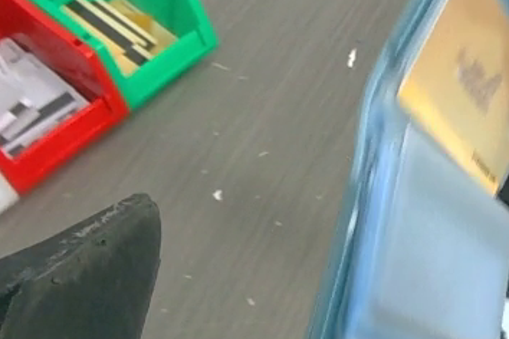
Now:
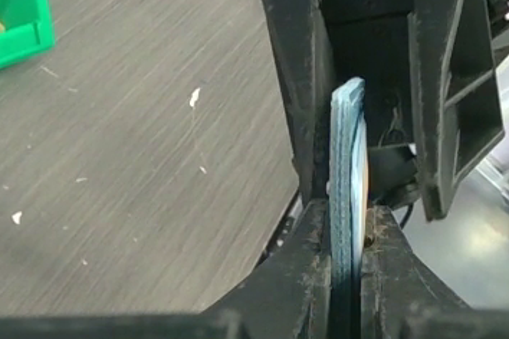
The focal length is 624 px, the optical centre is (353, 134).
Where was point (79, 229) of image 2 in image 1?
[270, 195]
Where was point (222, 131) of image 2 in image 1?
hidden
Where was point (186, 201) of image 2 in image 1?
hidden
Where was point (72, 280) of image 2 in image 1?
[271, 240]
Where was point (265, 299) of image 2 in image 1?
on the gripper
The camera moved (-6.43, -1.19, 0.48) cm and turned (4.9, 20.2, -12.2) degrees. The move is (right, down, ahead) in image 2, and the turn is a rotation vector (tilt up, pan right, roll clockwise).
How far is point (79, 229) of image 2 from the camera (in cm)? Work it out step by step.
Match in image 1: (270, 195)
Lens distortion: small
With the camera's turn undone = (270, 195) rotated by (-4.9, -20.2, 12.2) degrees = (4, 213)
Parallax in x = 4 - 79 = -75 px
Pixels from centre = 4 - 353 = -349 px
Depth = (focal length * move right - pixels from centre * move ahead) / parallax = (624 * (-6.43) - (-349) * 0.48) / (-75) = (-4012.32 - (-167.52)) / (-75) = -3844.8 / (-75) = 51.3 cm
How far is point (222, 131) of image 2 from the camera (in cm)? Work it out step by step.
Match in image 1: hidden, so can't triangulate
Depth by eye: about 67.4 cm
